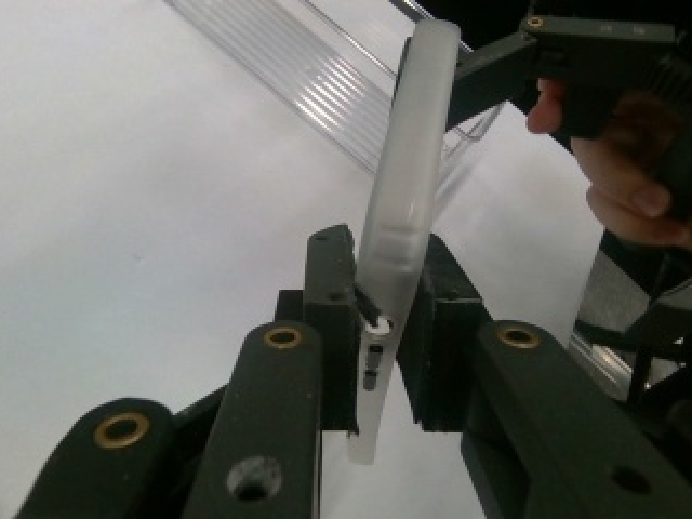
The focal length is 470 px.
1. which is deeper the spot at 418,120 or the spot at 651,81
The spot at 651,81.
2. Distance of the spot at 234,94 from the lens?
Approx. 325 mm.
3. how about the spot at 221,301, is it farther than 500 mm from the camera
No.
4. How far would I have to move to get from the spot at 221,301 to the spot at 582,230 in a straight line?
Approx. 344 mm.
